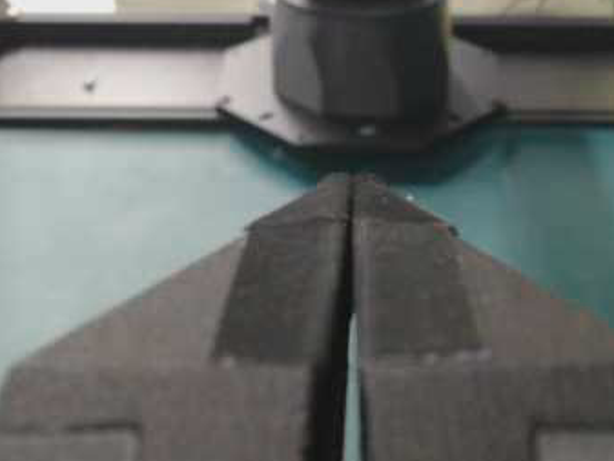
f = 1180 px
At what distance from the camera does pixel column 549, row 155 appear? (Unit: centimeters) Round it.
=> 74
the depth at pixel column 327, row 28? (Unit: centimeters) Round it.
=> 68
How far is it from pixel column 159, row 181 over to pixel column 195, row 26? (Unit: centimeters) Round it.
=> 21
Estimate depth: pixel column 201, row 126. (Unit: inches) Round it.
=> 31
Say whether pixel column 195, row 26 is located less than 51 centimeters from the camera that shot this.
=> nope
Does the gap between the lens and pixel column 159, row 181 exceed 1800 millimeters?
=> nope
